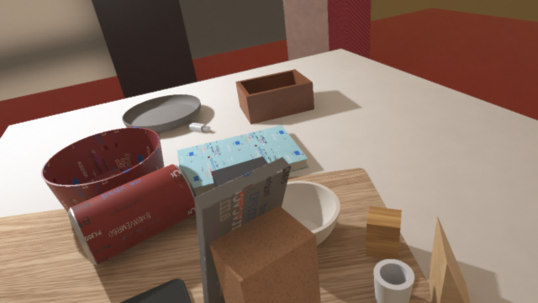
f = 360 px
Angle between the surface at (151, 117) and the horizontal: 0 deg
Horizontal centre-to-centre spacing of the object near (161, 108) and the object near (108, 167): 23.5 cm
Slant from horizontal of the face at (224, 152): 0 deg
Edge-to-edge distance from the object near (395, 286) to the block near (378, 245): 2.8 cm
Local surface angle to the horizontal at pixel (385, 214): 0 deg
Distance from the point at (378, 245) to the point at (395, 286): 6.1 cm
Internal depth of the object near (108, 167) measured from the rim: 6.0 cm
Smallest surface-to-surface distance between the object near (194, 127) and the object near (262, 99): 7.0 cm
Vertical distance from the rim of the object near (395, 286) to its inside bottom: 2.8 cm
